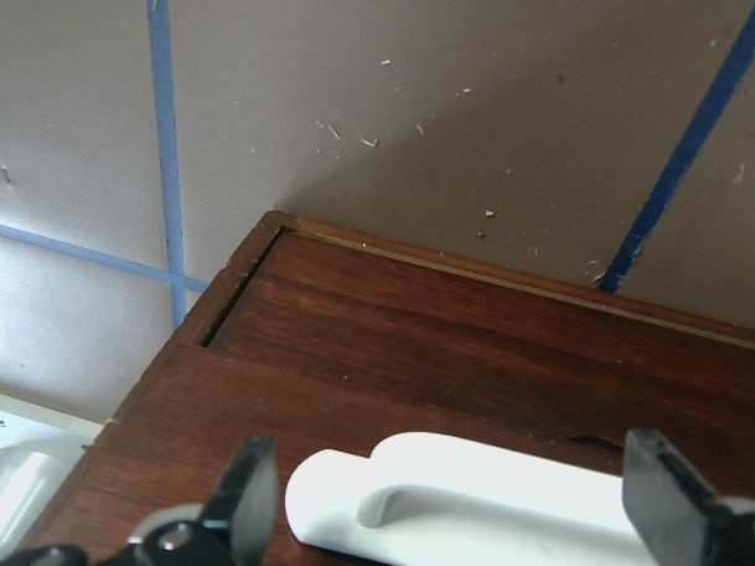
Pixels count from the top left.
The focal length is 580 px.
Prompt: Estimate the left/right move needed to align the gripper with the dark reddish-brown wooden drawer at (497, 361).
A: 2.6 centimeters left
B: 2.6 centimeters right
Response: B

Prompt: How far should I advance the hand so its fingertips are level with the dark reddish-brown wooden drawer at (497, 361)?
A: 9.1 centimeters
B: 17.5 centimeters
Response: A

